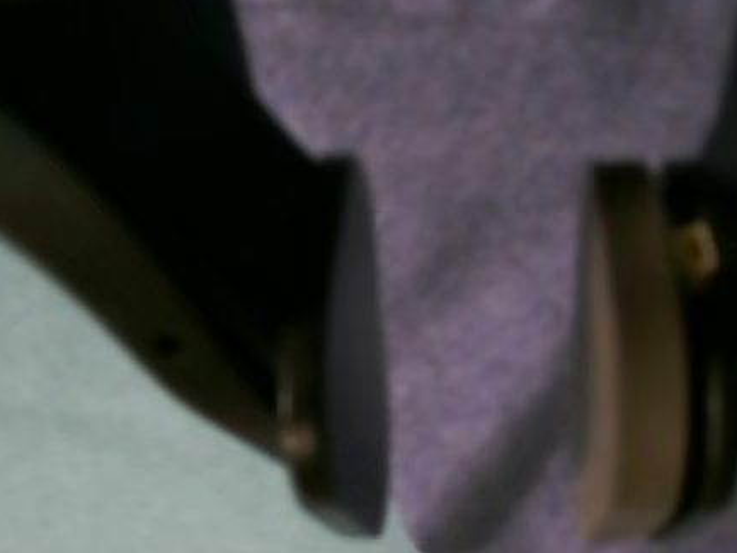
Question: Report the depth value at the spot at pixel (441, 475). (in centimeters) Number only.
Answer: 20.2

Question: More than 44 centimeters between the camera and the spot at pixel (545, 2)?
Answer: no

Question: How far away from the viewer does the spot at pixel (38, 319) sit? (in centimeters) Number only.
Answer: 23.4

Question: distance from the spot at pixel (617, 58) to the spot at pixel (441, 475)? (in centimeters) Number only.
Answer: 9.7

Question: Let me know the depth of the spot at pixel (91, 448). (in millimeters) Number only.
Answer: 234

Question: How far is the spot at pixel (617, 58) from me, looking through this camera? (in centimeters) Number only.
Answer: 19.0

